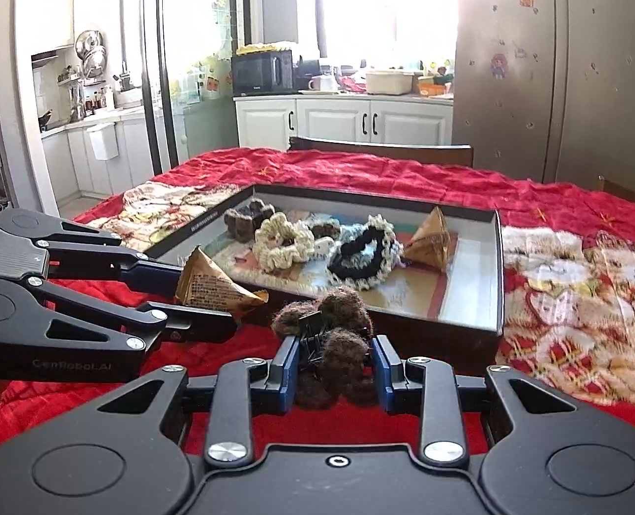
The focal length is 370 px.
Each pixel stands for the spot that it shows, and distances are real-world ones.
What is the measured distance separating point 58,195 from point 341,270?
12.583ft

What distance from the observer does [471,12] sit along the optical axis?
106.5cm

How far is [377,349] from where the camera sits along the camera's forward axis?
12.2cm

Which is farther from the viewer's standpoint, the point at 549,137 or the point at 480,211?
the point at 549,137

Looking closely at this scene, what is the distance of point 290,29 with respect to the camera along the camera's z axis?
2.130 m

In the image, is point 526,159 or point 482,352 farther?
point 526,159

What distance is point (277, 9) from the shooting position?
2.096m

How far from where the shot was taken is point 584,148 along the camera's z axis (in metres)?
1.087

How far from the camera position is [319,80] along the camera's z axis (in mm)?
1953

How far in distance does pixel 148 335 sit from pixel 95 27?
171.48 inches

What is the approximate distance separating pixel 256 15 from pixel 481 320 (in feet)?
8.568

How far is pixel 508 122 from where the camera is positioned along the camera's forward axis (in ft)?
3.965

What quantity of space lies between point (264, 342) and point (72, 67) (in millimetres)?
4246

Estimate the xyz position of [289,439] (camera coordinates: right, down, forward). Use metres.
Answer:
(-0.018, 0.107, 0.199)

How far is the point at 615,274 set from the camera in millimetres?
310

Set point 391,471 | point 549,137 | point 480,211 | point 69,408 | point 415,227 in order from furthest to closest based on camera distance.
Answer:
point 549,137 > point 415,227 > point 480,211 > point 69,408 > point 391,471

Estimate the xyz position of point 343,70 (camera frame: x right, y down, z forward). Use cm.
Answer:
(14.7, -114.4, 204.1)

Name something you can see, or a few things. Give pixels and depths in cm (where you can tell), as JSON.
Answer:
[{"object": "black-and-white scrunchie", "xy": [364, 253], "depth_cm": 34.9}, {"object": "cream scrunchie", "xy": [285, 241]}, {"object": "brown fuzzy hair clip", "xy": [334, 354], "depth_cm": 12.9}]
